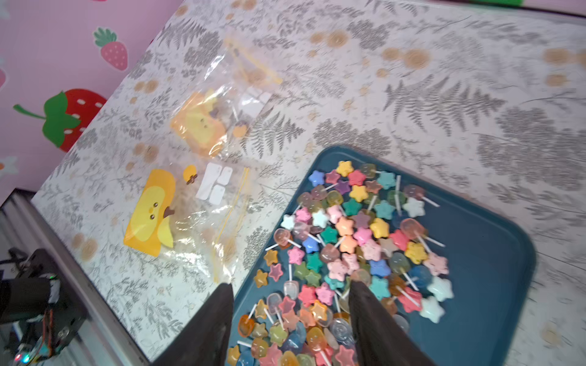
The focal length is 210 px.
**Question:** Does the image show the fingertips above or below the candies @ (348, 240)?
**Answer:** Below

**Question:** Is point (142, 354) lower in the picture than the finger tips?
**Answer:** Yes

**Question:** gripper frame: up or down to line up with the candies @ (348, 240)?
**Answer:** Down

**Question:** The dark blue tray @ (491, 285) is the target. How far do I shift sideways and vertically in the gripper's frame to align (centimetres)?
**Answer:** Right 22.4 centimetres, down 11.2 centimetres

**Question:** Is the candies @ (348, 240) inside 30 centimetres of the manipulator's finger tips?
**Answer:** Yes

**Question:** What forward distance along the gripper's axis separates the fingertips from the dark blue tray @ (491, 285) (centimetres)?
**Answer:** About 9.4 centimetres

